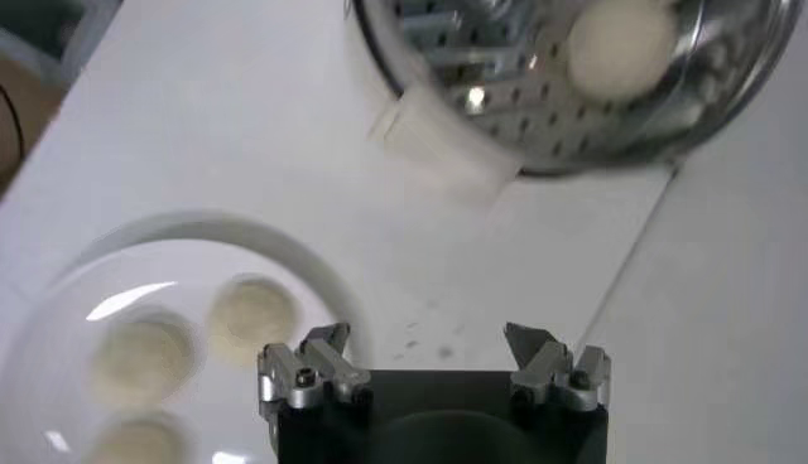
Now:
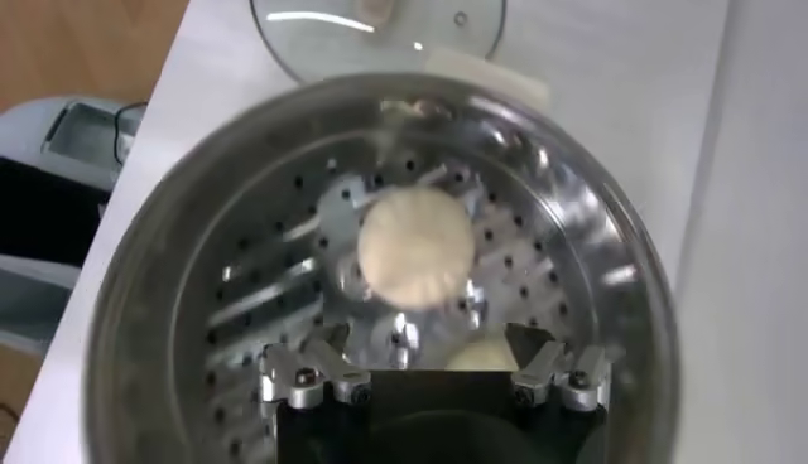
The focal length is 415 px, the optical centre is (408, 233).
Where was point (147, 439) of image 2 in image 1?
out of view
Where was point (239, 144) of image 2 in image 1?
out of view
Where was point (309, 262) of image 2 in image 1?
out of view
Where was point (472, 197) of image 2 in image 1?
out of view
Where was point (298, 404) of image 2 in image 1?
on the gripper
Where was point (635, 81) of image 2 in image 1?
out of view
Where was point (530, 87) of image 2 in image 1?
out of view
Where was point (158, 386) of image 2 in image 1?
out of view
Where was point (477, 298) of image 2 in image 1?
out of view
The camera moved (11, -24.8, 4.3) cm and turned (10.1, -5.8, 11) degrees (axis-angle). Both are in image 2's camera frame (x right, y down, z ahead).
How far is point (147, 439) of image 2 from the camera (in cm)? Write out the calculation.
Match in image 1: out of view, so can't triangulate
Depth ≈ 22.2 cm
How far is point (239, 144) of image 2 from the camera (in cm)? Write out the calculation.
Match in image 1: out of view, so can't triangulate
Depth ≈ 21.4 cm
